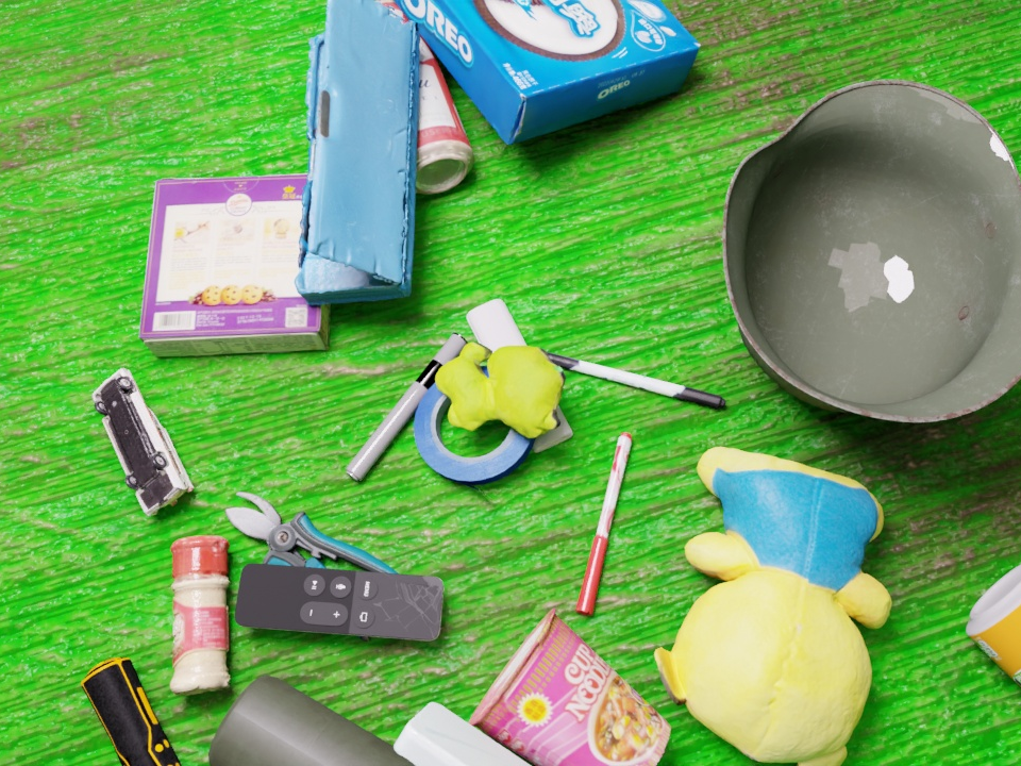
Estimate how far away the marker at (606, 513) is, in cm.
73.0
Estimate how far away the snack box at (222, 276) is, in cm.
79.8
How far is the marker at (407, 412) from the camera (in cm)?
76.4
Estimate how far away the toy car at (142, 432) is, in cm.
74.9
